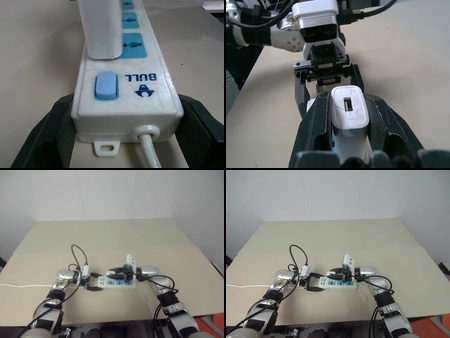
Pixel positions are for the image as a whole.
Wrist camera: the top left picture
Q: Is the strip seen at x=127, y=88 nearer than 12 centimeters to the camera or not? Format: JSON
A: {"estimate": true}
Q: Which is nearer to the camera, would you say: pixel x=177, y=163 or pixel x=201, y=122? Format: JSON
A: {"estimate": "pixel x=201, y=122"}
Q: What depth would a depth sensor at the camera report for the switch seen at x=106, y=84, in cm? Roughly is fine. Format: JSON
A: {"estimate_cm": 8}
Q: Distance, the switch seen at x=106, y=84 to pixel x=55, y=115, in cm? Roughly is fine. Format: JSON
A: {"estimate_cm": 3}
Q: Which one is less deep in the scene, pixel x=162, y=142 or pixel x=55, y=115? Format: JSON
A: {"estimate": "pixel x=55, y=115"}
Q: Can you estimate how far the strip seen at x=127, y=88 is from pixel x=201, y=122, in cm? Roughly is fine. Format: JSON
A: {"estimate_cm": 4}
